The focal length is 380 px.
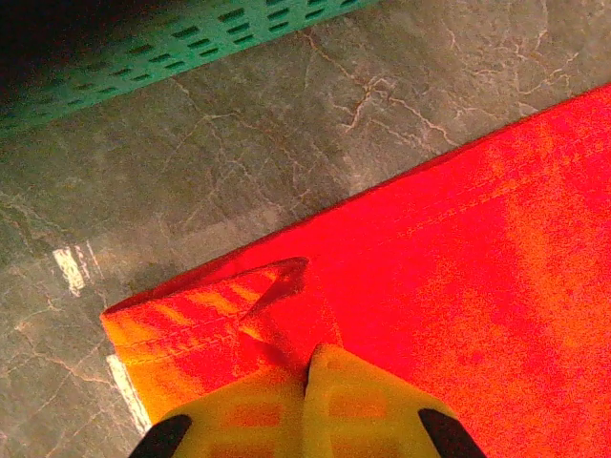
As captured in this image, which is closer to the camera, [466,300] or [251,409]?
[251,409]

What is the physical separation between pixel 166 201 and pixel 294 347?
7.6 cm

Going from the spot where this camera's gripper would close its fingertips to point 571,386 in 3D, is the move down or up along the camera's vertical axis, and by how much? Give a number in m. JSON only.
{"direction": "down", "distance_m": 0.023}

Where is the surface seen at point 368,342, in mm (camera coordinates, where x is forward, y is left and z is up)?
(133, -24, -40)

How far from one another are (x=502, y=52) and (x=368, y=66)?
4.5cm

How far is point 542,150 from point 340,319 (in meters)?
0.089

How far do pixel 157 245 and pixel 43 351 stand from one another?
6.0 centimetres

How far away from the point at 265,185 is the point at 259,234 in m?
0.017

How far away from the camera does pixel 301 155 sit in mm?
130

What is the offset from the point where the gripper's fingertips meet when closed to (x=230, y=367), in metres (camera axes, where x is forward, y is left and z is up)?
(0.030, 0.024, -0.011)

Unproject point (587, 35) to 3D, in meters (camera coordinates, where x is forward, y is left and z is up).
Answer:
(0.124, -0.095, 0.065)

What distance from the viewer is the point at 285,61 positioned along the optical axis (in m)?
0.126

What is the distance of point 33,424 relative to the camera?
0.463ft

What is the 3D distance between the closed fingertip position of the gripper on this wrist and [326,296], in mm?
38

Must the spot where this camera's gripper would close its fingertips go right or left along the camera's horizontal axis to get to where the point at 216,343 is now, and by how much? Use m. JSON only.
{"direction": "left", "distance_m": 0.029}

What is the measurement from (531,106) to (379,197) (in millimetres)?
61

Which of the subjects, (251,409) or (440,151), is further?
(440,151)

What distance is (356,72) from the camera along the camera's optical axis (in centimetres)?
12.6

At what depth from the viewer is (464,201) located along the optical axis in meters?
0.127

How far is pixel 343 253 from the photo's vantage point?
128mm

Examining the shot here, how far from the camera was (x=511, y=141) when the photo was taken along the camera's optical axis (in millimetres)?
125

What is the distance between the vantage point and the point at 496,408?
13.7 centimetres

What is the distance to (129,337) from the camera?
0.122 meters

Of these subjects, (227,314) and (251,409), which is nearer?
(251,409)

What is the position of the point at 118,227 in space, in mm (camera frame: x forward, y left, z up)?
(133, 65, 1)
